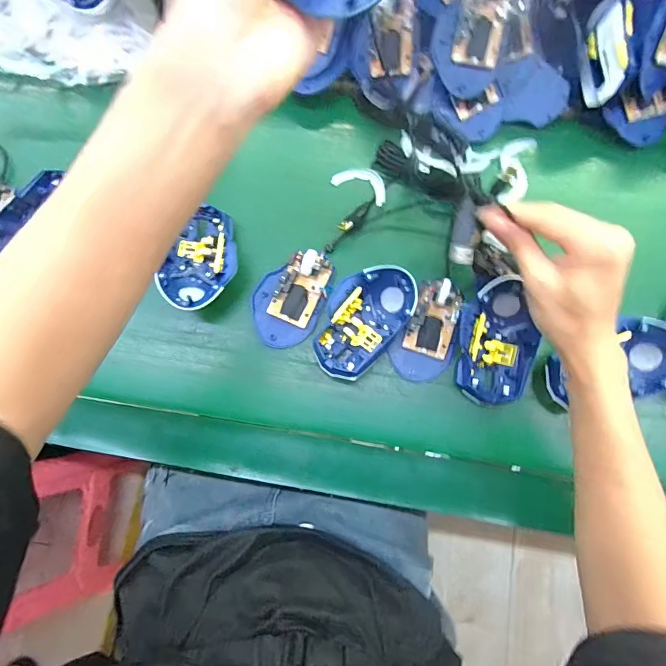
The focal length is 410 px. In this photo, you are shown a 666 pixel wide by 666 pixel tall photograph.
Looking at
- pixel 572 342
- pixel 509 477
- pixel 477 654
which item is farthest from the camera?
pixel 477 654

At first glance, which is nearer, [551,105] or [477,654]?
[551,105]

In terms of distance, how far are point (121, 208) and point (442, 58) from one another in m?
0.383

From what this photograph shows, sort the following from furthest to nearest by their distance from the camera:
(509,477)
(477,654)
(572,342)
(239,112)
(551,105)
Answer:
(477,654) → (551,105) → (509,477) → (572,342) → (239,112)

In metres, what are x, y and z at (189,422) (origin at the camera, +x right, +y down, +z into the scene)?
(-0.145, 0.091, 0.417)

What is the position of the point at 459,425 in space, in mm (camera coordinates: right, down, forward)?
(127, 92, 415)

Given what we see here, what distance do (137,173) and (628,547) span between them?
1.284 feet

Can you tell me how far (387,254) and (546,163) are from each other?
0.227m

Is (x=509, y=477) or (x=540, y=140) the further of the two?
(x=540, y=140)

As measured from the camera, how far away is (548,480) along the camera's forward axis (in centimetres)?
39.9

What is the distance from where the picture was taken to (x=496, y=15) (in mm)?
405

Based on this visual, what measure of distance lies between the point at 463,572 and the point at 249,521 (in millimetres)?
827

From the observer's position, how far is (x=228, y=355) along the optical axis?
43.8cm

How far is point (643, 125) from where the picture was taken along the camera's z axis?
17.51 inches

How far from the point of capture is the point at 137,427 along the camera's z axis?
419 mm

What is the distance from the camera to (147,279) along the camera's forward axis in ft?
0.797

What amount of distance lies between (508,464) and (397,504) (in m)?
0.117

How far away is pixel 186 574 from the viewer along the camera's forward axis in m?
0.402

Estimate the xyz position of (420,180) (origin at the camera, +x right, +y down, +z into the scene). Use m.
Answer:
(0.094, -0.165, 0.447)

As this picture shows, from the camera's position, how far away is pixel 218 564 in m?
0.408

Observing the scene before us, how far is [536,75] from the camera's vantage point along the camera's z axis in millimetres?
448

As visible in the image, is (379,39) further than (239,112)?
Yes

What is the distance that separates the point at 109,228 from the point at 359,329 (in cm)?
26.5
